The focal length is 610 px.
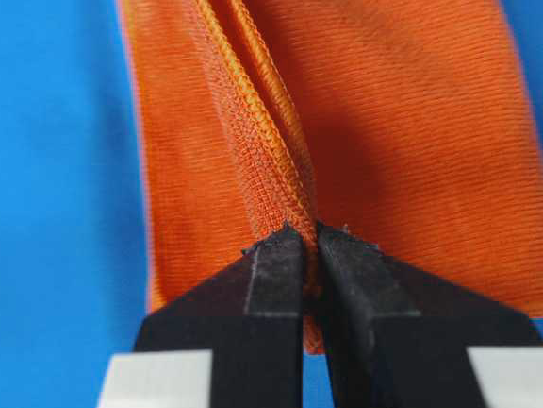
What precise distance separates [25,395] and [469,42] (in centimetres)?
21.1

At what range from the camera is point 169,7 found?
9.35 inches

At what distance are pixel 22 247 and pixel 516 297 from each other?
7.24 inches

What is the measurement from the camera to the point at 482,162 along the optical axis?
8.16 inches

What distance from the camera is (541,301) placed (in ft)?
0.65

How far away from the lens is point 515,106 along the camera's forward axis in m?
0.21

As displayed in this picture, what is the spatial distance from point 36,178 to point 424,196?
152mm

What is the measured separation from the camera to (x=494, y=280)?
19.9 centimetres

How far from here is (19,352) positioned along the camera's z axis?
0.24 m

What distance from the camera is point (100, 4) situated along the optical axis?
0.835 ft

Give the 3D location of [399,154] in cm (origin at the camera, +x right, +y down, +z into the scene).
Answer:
(4.4, -1.7, 21.1)

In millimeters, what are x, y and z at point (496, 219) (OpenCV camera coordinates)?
(74, 5, 203)

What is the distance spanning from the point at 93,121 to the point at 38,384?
10.5 cm

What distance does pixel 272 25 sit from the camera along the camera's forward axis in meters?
0.23
